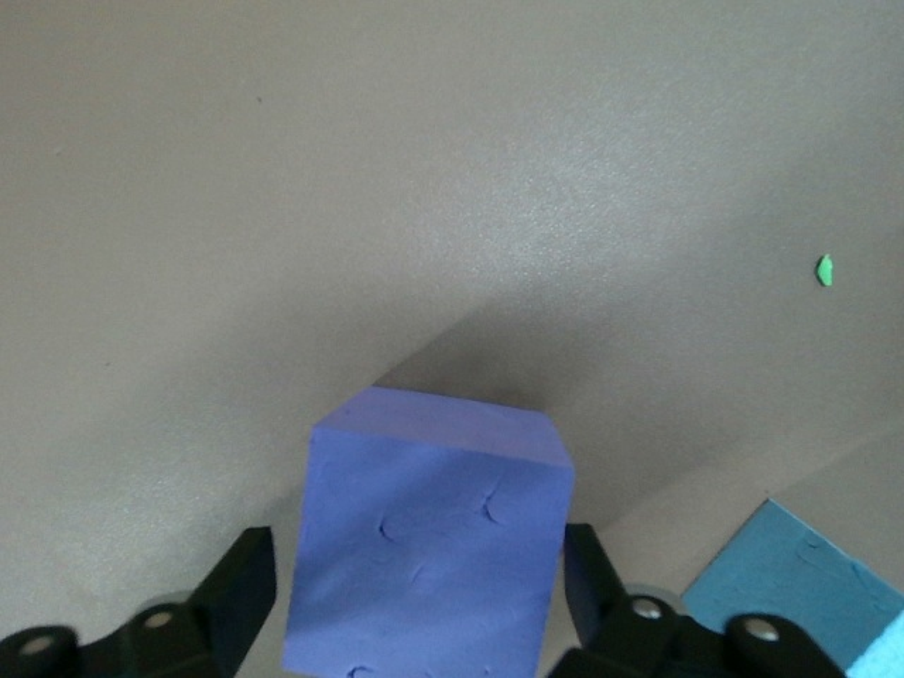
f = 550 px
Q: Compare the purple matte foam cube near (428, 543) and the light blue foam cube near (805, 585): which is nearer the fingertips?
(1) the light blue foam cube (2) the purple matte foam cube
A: (2)
